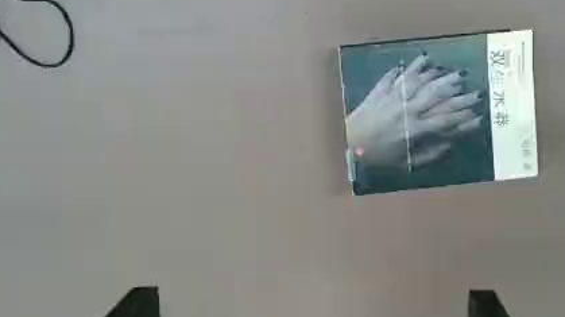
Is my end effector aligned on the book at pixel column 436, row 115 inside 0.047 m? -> no
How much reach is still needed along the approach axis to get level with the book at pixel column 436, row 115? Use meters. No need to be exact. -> 0.43
